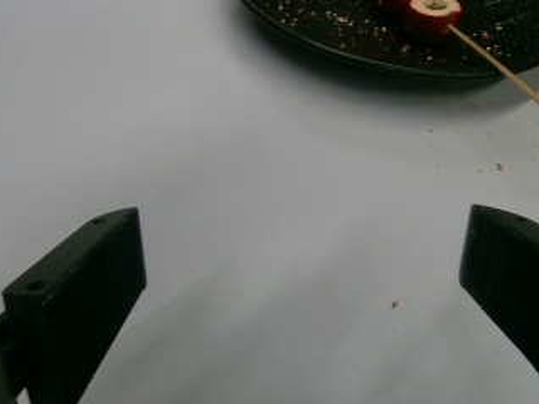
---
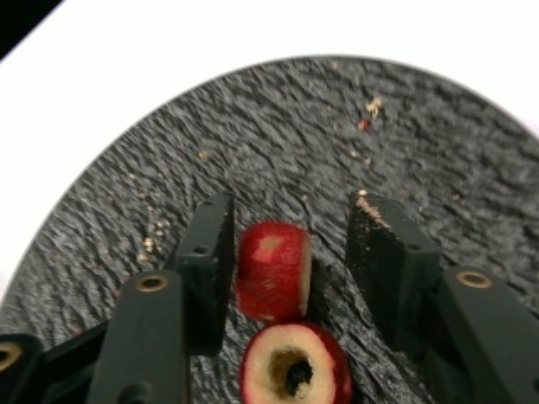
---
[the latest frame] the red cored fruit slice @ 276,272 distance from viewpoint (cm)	8.8
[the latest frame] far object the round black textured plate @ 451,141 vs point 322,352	round black textured plate @ 451,141
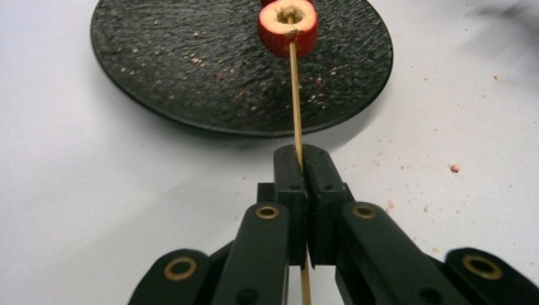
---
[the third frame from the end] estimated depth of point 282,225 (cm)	14.2
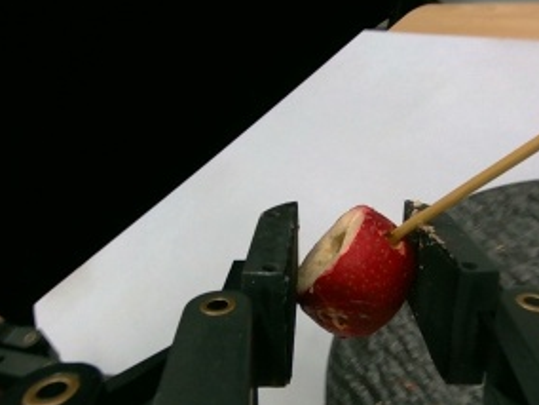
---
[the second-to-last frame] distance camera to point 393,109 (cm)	19.7
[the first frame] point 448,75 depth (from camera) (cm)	16.8
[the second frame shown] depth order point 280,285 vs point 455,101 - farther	point 455,101
